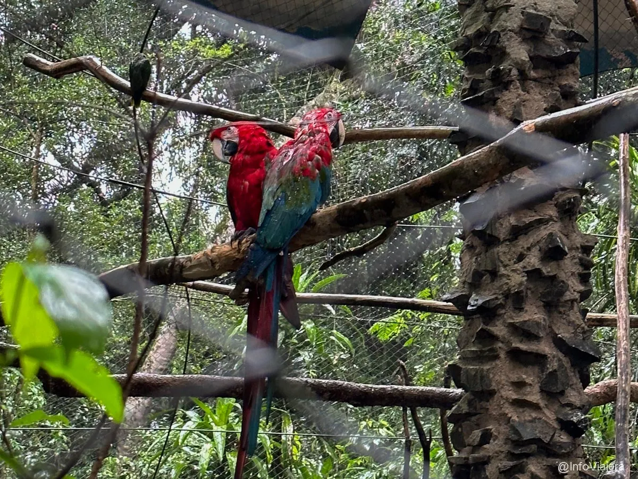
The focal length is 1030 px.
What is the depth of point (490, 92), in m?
2.22
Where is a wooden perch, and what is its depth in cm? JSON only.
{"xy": [220, 110], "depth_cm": 255.3}
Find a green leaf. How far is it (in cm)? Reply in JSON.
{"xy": [83, 377], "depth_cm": 86.2}
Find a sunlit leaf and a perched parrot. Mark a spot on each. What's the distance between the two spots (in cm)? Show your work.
Sunlit leaf: at (73, 304), depth ~ 84.8 cm
Perched parrot: at (248, 194), depth ~ 254.7 cm
Gap in the image plane ~ 16.8 cm
Depth gap = 254.7 - 84.8 = 169.9 cm
Straight-line distance = sqrt(gap in the image plane**2 + depth gap**2) = sqrt(16.8**2 + 169.9**2) = 170.7 cm
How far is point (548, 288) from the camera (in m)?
2.12
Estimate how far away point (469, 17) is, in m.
2.32
